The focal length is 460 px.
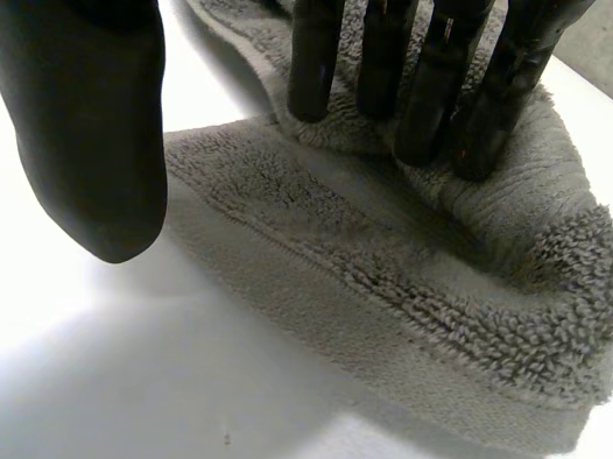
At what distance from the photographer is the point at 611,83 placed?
564 mm

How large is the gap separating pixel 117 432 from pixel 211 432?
2.2 centimetres

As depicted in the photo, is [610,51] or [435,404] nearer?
[435,404]

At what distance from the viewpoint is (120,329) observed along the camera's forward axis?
12.2cm

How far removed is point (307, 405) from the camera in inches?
4.88

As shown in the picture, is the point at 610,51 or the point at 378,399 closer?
the point at 378,399

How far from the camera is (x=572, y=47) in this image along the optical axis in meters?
0.582

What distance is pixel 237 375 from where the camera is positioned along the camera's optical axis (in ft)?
0.406

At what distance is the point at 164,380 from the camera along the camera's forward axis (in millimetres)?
118

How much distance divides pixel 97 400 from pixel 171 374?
1.8 centimetres

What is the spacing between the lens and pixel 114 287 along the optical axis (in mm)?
130

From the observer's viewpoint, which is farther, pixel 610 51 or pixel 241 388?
pixel 610 51

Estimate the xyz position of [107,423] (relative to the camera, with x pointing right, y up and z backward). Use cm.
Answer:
(-4.7, -4.6, -10.9)

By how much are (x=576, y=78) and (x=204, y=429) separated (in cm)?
62.7

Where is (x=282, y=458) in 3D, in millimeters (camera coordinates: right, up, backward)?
(-6, -57, -114)

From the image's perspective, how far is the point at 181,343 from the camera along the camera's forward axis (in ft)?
0.409

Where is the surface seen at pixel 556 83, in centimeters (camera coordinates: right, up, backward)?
(29.3, 17.2, -52.7)

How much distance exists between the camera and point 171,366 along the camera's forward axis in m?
0.120

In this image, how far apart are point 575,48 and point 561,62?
0.022 metres
